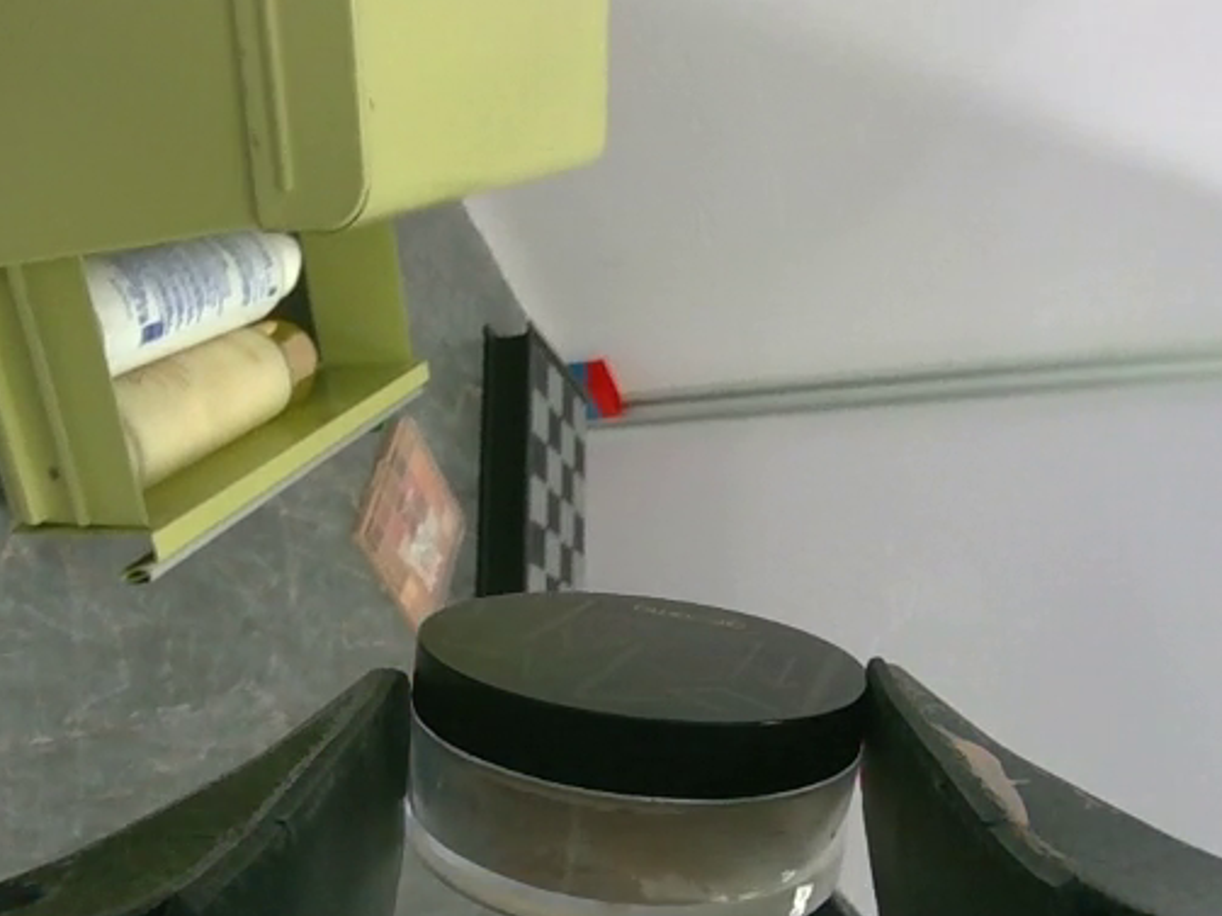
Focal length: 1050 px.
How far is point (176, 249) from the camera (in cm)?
38.3
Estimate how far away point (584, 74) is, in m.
0.46
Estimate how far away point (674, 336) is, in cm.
100.8
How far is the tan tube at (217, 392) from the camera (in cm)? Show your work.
Actual size ≈ 3.7 cm
Opposite edges: (199, 346), (235, 436)
Size in the image = √((235 − 199)² + (436 − 346)²) = 97 px
Distance from the camera = focal length × actual size / size in the image = 1050 × 3.7 / 97 = 40.1 cm
